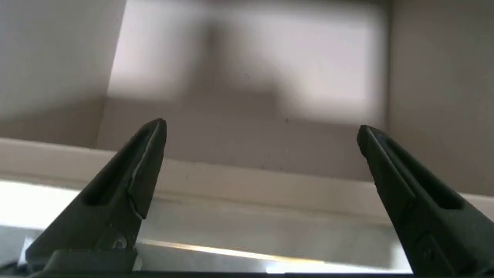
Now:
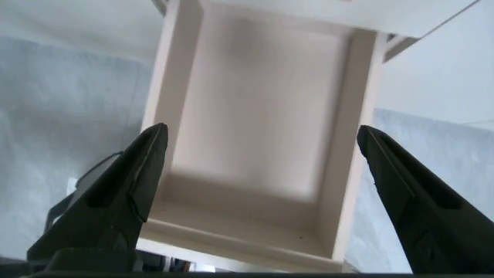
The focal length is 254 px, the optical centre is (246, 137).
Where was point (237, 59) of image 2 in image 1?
[185, 101]
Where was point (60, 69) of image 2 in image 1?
out of view
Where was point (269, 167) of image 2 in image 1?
out of view
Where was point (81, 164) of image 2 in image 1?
out of view
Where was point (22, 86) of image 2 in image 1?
out of view
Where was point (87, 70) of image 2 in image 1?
out of view
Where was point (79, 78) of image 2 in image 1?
out of view
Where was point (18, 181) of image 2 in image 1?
out of view
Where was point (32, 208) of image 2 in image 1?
out of view
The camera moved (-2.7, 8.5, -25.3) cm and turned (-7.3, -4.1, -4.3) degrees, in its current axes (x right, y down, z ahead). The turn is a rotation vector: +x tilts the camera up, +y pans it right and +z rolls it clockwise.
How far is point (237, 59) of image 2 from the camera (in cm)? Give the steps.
In image 1: (185, 101)
Lens distortion: small
Corrected for the turn = (185, 101) rotated by (7.3, 4.1, 4.3) degrees = (207, 64)
Shift in x = 207 - 237 = -30 px
Pixels from centre = 207 - 246 = -39 px
Depth = (focal length * move right - pixels from centre * move ahead) / shift = (254 * (-2.7) - (-39) * (-25.3)) / (-30) = (-685.8 - 986.7) / (-30) = -1672.5 / (-30) = 55.8 cm
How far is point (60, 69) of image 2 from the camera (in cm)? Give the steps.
In image 1: out of view, so can't triangulate
Depth ~ 92.0 cm
